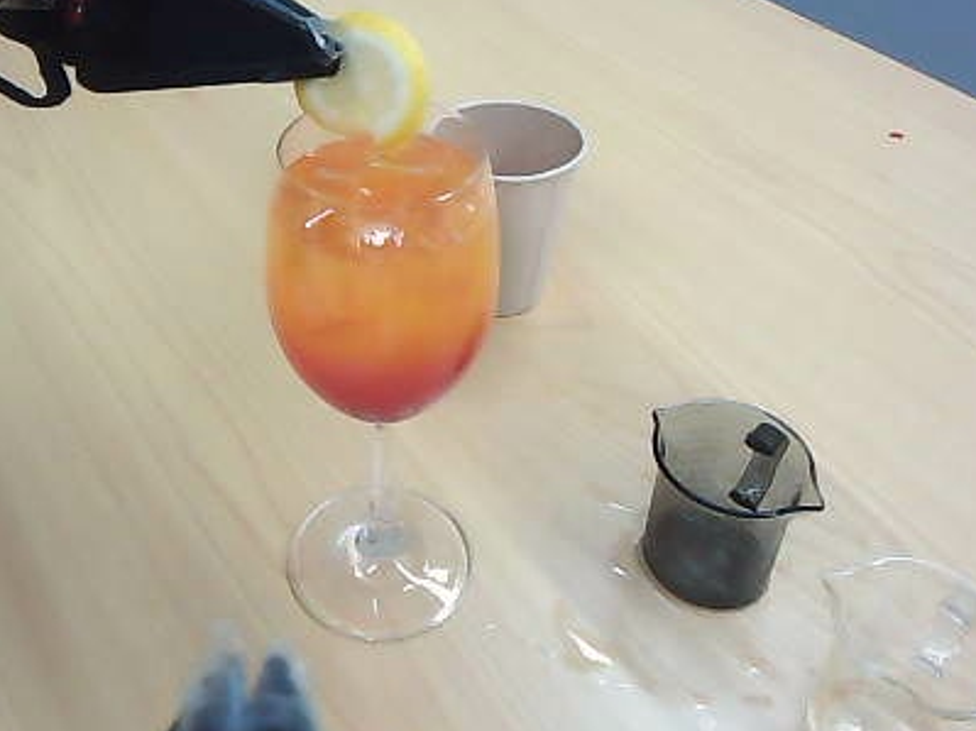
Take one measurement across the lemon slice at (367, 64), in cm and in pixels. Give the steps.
Real size ≈ 3.8 cm
Edges: (359, 133), (374, 16)
Apparent size = √((374 - 359)² + (133 - 16)²) = 118 px
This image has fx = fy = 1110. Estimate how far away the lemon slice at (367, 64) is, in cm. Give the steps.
Distance = focal length × real size / apparent size = 1110 × 3.8 / 118 = 35.7 cm
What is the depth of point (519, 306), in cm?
57.6
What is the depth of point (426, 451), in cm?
50.5
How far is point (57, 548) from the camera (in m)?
0.464
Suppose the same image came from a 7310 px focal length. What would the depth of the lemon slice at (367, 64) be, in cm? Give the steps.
Distance = focal length × real size / apparent size = 7310 × 3.8 / 118 = 235.4 cm
